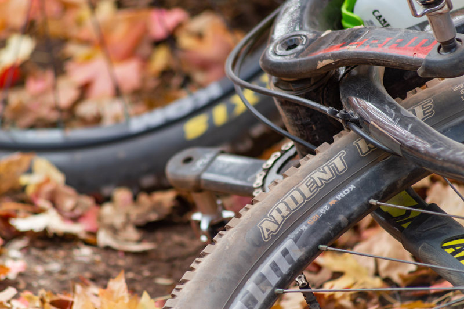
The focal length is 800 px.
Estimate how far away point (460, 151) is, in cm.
61.1
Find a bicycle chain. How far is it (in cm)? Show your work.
Position in the image: (269, 166)
Opposite edges: (253, 196), (291, 141)
Span in pixels = sqrt((291 - 253)^2 + (196 - 141)^2) = 67 px
Actual span ≈ 6.8 cm
Distance = focal length * actual span / span in pixels = 800 * 6.8 / 67 = 81.2 cm
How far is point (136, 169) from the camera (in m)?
1.12
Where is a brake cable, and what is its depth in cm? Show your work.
Position in the image: (241, 83)
Opposite edges: (232, 50), (394, 154)
Span in pixels = sqrt((394 - 232)^2 + (154 - 50)^2) = 193 px
Actual span ≈ 18.3 cm
Distance = focal length * actual span / span in pixels = 800 * 18.3 / 193 = 75.9 cm
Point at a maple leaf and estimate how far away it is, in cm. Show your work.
Position in the image: (102, 76)
Opposite edges: (68, 75), (141, 76)
Span in pixels = sqrt((141 - 68)^2 + (76 - 75)^2) = 73 px
Actual span ≈ 12.7 cm
Distance = focal length * actual span / span in pixels = 800 * 12.7 / 73 = 139.2 cm
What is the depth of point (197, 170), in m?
0.87
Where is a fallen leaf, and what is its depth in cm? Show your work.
Position in the image: (47, 224)
Opposite edges: (10, 220), (83, 228)
Span in pixels = sqrt((83 - 10)^2 + (228 - 220)^2) = 73 px
Actual span ≈ 9.7 cm
Distance = focal length * actual span / span in pixels = 800 * 9.7 / 73 = 106.3 cm
